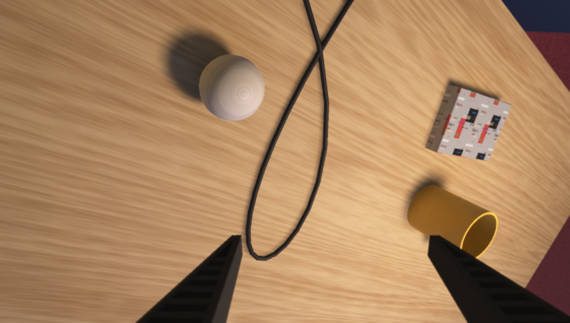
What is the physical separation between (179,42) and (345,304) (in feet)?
1.44

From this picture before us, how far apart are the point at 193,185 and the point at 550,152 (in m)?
0.68

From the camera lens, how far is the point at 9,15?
0.820 ft

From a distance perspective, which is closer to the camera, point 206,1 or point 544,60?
point 206,1

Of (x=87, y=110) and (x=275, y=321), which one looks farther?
(x=275, y=321)

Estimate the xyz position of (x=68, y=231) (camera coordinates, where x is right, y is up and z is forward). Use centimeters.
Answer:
(-19.2, -6.2, 31.8)

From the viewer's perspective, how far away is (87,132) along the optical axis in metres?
0.30

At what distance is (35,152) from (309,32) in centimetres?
26.7

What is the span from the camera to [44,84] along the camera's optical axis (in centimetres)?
27.3

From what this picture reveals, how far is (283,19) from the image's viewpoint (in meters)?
0.34

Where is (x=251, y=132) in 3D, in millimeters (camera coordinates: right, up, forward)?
(-34, 30, 370)

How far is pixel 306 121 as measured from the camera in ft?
1.30

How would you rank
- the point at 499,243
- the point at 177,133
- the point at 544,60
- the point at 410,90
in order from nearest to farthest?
the point at 177,133, the point at 410,90, the point at 544,60, the point at 499,243

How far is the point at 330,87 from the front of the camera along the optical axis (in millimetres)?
397

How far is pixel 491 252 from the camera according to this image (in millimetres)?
709

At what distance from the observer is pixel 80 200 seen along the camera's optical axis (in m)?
0.31

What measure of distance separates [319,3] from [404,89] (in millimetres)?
164
